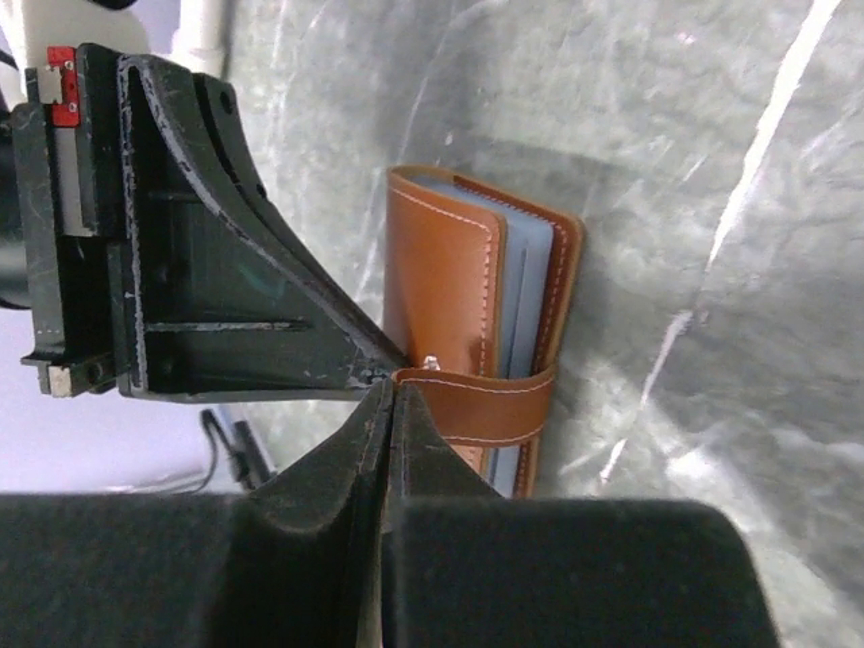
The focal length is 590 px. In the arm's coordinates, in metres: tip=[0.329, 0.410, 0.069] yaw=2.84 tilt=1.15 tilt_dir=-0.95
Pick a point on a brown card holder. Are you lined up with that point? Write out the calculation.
Brown card holder: pixel (444, 232)
Going straight down, the gripper lands at: (450, 383)
Error right in the picture ≈ -0.009 m
Error up in the picture ≈ 0.039 m
Picture right, in the arm's axes = (cos(yaw), sin(yaw)) = (cos(2.84), sin(2.84)) = (-0.955, 0.297)
Picture up, in the arm's axes = (-sin(yaw), cos(yaw)) = (-0.297, -0.955)
Move = error right * picture right + error up * picture up = -0.009 * (-0.955, 0.297) + 0.039 * (-0.297, -0.955) = (-0.003, -0.040) m
Target = tip + move = (0.329, 0.410) + (-0.003, -0.040) = (0.326, 0.370) m
Length of the move = sqrt((-0.003)^2 + (-0.040)^2) = 0.040 m
Lined up (within 0.02 m)? 0.040 >= 0.02, so no
